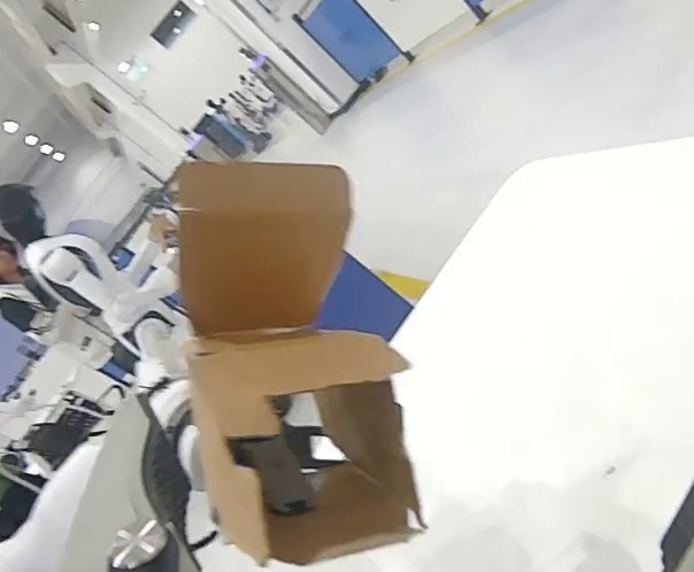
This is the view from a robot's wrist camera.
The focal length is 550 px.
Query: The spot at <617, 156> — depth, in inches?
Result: 27.5 in.
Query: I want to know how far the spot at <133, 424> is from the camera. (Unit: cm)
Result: 10.9 cm.
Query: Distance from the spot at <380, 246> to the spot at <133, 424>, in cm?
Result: 308.6 cm.
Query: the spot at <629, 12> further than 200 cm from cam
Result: Yes.
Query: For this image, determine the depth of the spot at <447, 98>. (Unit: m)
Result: 4.016 m.
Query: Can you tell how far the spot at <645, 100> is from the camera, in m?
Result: 2.077 m.
